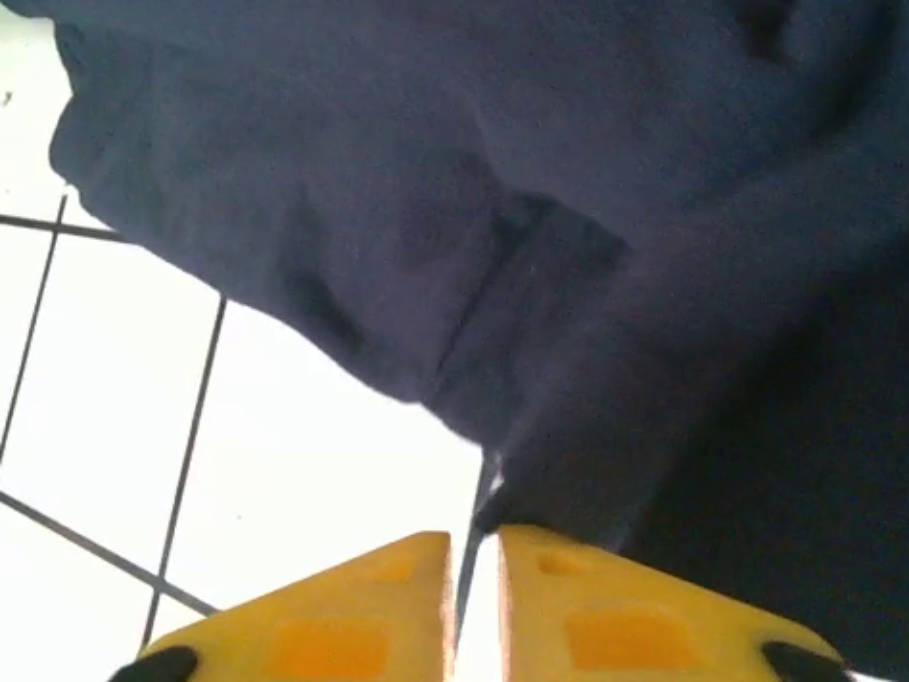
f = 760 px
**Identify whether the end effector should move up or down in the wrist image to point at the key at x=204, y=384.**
not in the image

